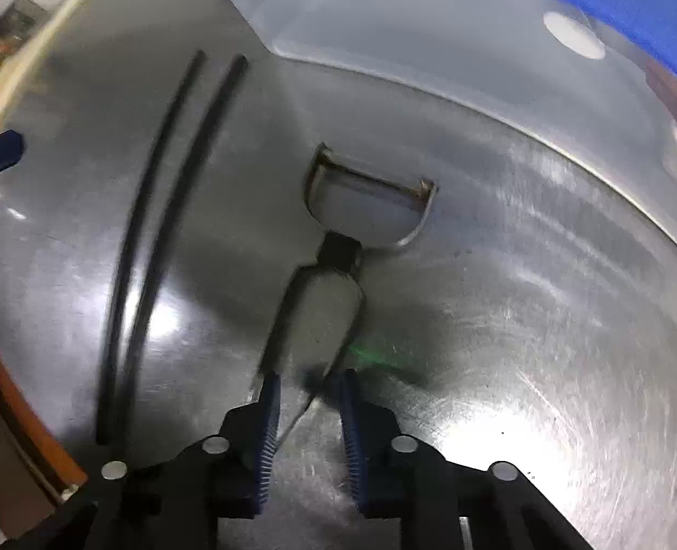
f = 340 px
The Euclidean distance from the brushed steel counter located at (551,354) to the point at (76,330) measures twenty-seven centimetres.
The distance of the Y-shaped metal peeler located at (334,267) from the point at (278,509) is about thirteen centimetres.
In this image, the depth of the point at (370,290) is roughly fourteen centimetres.
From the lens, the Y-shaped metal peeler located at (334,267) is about fourteen centimetres away.
